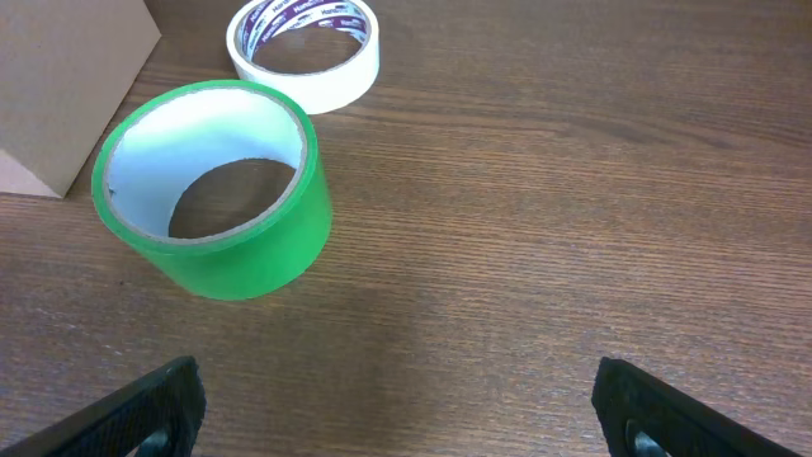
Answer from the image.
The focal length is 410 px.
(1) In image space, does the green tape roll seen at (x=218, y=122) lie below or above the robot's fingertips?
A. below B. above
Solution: B
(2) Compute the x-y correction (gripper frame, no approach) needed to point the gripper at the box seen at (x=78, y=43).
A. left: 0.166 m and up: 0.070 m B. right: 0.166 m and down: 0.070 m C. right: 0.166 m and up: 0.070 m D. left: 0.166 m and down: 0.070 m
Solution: A
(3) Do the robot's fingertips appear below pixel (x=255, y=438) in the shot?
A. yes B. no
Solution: B
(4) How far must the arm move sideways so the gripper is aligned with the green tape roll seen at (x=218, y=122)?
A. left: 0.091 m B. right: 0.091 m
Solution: A
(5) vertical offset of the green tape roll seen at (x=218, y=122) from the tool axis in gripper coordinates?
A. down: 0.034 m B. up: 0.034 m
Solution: B
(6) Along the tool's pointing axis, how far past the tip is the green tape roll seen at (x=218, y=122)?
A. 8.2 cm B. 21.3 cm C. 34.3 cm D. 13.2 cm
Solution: D
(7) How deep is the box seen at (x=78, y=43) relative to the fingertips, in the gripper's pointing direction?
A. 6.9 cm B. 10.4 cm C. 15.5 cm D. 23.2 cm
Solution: C
